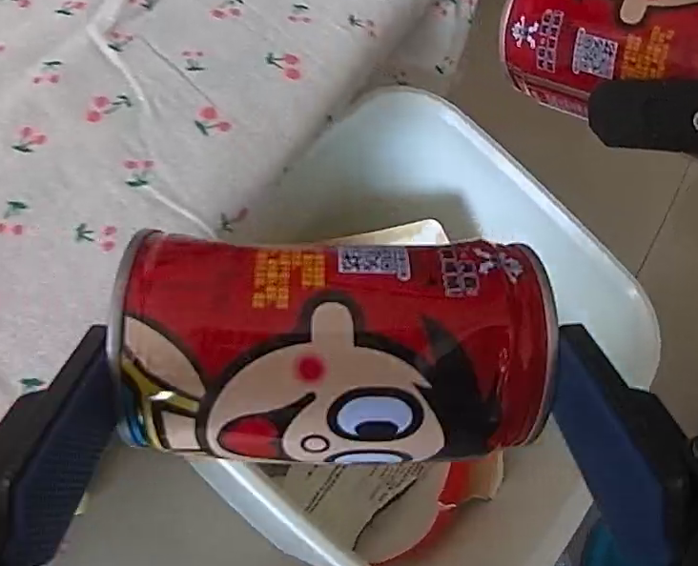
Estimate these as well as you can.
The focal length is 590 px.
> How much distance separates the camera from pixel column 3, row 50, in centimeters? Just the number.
19.0
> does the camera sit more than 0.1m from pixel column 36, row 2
Yes
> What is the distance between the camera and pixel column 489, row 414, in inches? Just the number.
4.2
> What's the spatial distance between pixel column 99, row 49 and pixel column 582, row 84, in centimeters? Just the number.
17.9
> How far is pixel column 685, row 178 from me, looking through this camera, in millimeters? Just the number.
820
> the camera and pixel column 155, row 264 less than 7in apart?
Yes
